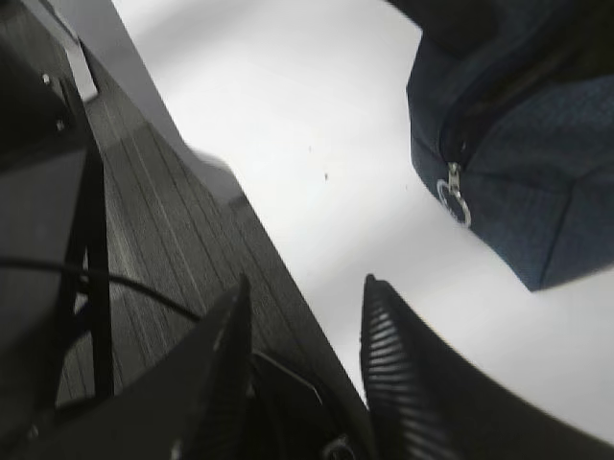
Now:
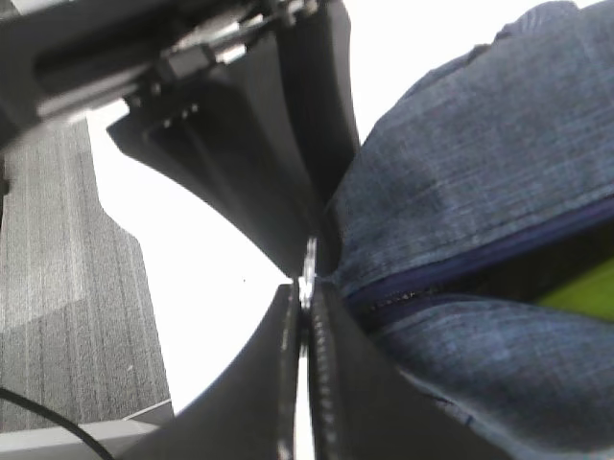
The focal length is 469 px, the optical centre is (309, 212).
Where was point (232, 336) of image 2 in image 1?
[329, 222]
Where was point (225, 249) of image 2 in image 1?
[305, 160]
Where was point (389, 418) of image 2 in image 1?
on the gripper
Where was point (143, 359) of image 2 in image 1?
hidden
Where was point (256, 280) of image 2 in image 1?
[338, 177]
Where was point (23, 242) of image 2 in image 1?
hidden
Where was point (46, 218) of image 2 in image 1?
hidden
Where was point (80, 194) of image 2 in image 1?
[112, 189]
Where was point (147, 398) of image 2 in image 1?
hidden
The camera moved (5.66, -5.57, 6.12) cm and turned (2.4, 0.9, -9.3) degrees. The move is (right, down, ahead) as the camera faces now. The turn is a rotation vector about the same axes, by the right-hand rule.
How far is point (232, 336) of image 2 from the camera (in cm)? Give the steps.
Match in image 1: (329, 222)
Lens distortion: small
Without the rotation = (329, 222) rotated by (-2.4, -0.9, 9.3) degrees = (318, 244)
Shift in y = 244 - 336 = -92 px
Pixels from centre = 244 - 212 = 32 px
Depth = (focal length × move down - pixels from centre × move ahead) / shift = (469 × (-5.57) - 32 × 6.12) / (-92) = (-2612.33 - 195.84) / (-92) = -2808.17 / (-92) = 30.5 cm
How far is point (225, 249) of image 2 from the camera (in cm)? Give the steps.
Match in image 1: (305, 160)
Lens distortion: small
Without the rotation = (305, 160) rotated by (-2.4, -0.9, 9.3) degrees = (305, 179)
Shift in x = 305 - 225 = 80 px
Pixels from centre = 305 - 309 = -4 px
Depth = (focal length × move right - pixels from centre × move ahead) / shift = (469 × 5.66 - (-4) × 6.12) / 80 = (2654.54 - (-24.48)) / 80 = 2679.02 / 80 = 33.5 cm
